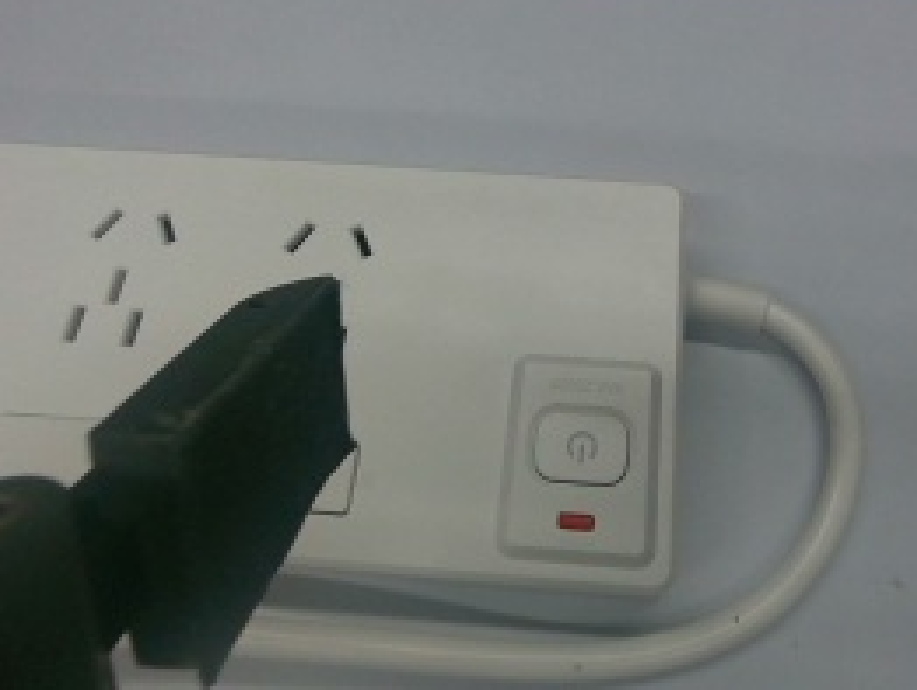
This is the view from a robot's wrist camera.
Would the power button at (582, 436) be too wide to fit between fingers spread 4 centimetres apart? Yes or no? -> No
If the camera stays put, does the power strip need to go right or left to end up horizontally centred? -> Right
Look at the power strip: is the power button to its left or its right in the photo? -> Right
